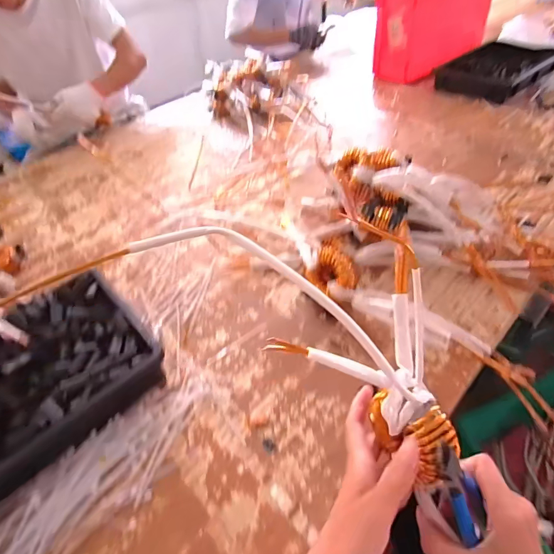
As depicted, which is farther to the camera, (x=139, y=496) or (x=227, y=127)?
(x=227, y=127)

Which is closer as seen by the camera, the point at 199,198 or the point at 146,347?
the point at 146,347

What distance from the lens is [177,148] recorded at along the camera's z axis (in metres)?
1.007

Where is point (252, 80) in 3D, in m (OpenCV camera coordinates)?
(-0.074, -0.595, 1.070)

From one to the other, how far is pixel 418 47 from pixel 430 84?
12.7 centimetres

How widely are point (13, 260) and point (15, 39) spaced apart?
2.443ft

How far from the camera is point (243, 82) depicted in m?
1.060

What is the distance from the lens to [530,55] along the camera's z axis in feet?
3.443

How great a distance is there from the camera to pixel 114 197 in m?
0.861

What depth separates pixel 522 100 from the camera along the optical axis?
3.012ft

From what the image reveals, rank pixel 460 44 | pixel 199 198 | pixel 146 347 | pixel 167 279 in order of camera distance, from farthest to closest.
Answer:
pixel 460 44
pixel 199 198
pixel 167 279
pixel 146 347

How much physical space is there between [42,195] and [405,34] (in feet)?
3.462

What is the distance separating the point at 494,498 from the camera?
0.963 ft

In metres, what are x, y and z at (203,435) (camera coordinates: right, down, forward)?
(-0.085, 0.187, 0.461)

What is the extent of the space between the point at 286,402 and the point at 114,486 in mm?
204

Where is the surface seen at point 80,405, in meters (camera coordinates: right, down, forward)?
(-0.229, 0.148, 0.462)

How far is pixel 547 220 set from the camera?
0.610m

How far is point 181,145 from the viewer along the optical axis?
1018mm

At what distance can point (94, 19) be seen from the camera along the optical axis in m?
1.049

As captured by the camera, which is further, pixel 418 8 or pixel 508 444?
pixel 418 8

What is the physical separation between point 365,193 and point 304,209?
154 millimetres

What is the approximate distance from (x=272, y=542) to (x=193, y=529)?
0.082m

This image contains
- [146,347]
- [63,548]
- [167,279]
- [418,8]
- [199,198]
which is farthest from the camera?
[418,8]
